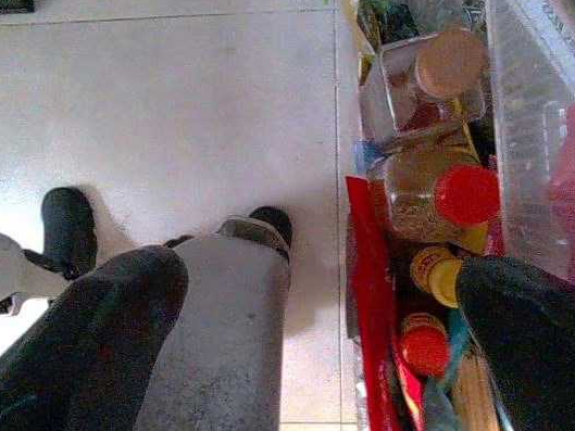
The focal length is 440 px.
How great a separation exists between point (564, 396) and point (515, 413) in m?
0.015

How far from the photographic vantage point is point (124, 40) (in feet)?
2.036

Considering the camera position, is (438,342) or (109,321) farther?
(438,342)

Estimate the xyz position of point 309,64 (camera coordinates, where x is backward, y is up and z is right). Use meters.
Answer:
(-0.614, 0.211, 0.030)

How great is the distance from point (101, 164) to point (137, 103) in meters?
0.103

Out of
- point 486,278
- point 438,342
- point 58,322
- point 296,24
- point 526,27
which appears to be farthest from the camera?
point 296,24

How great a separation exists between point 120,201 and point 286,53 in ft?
1.055

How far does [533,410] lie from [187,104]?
2.008ft

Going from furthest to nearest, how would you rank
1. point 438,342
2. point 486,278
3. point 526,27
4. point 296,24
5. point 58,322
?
point 296,24
point 438,342
point 526,27
point 486,278
point 58,322

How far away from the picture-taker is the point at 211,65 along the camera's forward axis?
0.621 meters

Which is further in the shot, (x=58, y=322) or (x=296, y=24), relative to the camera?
(x=296, y=24)

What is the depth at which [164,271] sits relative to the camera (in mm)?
96

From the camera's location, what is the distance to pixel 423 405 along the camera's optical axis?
27.5 centimetres

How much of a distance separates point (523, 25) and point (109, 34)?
2.001ft

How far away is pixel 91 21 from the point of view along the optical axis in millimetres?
619

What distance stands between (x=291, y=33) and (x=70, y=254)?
436 mm

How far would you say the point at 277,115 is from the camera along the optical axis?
624mm

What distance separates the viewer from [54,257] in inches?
23.75

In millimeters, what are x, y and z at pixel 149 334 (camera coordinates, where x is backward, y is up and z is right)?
(-86, -23, -27)

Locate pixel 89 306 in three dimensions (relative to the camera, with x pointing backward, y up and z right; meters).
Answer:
(-0.070, -0.015, -0.032)

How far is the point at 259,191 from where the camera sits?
63.7 cm

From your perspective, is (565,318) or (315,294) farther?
(315,294)

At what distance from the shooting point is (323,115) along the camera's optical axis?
0.620 meters
